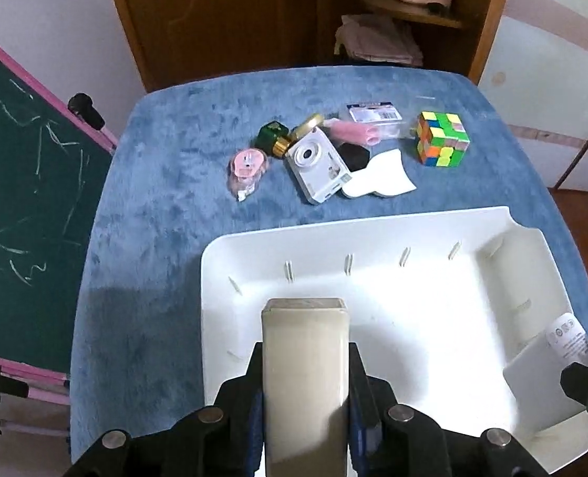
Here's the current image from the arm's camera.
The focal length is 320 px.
Find the distance between the white tray near x=529, y=256 and the camera. Report lengths in cm. Just the number. 25.7
Depth of the colour cube near x=441, y=138 from the viewer, in cm? Just the number. 35.6
Depth reading at the cream rectangular box near x=306, y=382, in cm? Just the number. 8.9
Judging by depth only, is the packet near x=374, y=114 nearer to the viewer than the blue tablecloth near x=156, y=245? Write 1 for yes and 0 for no. 0
Which is nearer to us in this shot, the spot at pixel x=228, y=232 or the charger near x=550, y=356? charger near x=550, y=356
From where this photo was taken, how far away is the spot at pixel x=396, y=288, in cm? Just the number. 30.9
distance from the packet near x=374, y=114 to the colour cube near x=441, y=138, in cm? Just the number. 9.8
Tell me how far into the scene the spot at pixel x=67, y=191 sits, measured from the camera. Report lengths in cm. Just the number. 48.4
